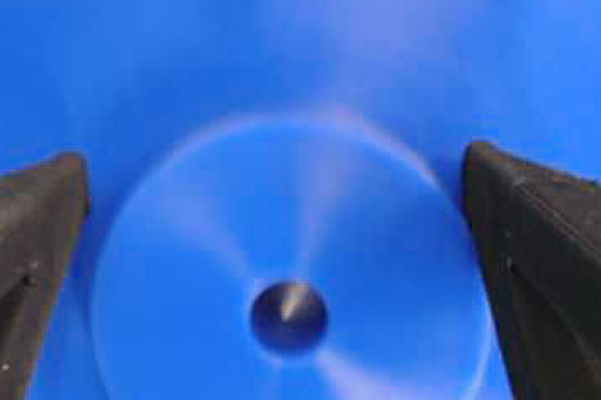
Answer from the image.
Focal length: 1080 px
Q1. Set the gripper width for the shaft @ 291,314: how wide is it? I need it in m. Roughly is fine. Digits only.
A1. 0.01

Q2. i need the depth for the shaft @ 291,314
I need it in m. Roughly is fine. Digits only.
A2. 0.17

